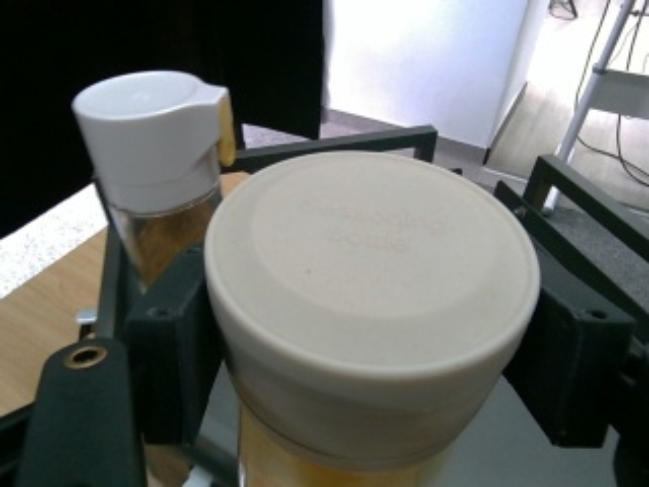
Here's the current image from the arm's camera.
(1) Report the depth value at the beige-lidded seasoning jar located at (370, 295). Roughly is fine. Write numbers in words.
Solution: Six centimetres
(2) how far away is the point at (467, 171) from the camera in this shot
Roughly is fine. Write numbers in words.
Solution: One hundred eighty-eight centimetres
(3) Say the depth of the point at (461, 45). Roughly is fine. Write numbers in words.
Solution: One hundred seventy centimetres
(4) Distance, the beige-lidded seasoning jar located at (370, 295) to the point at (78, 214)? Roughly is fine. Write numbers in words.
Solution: One hundred seventy-five centimetres
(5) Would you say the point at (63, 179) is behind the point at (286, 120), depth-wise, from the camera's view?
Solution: No
